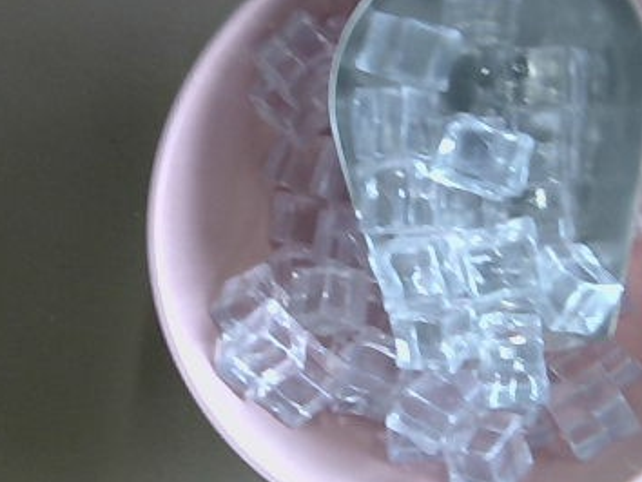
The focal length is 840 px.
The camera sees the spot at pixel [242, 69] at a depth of 0.27 metres.
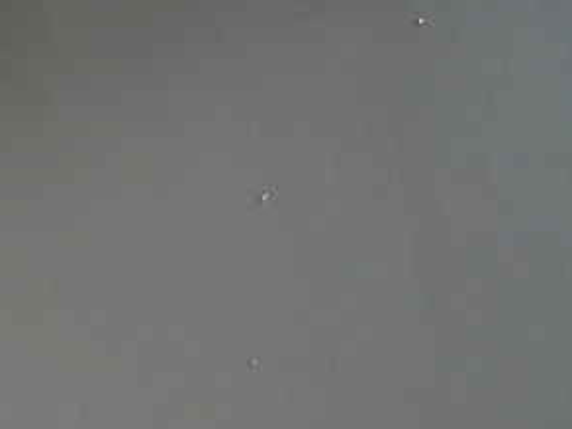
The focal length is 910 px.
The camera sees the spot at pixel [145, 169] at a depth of 0.35 metres.
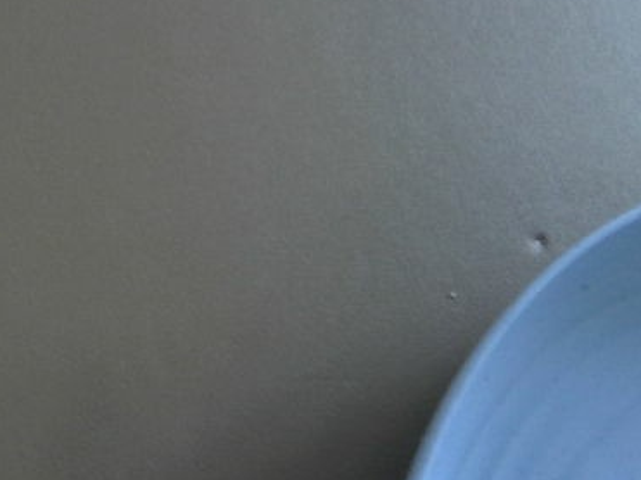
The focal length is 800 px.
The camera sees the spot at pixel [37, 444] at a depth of 0.16 metres.
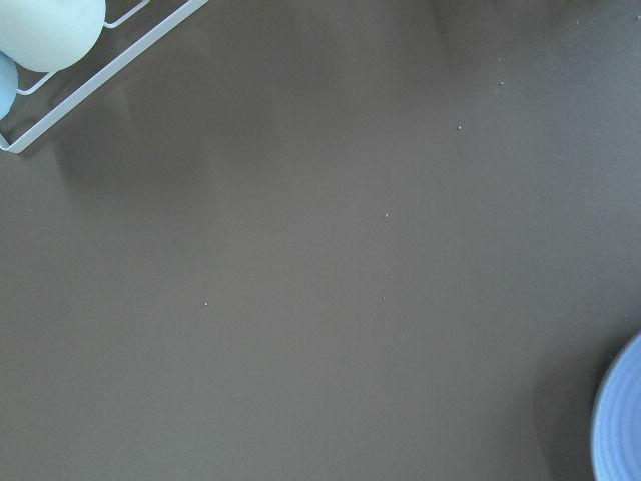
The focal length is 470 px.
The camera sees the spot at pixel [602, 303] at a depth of 0.36 metres.
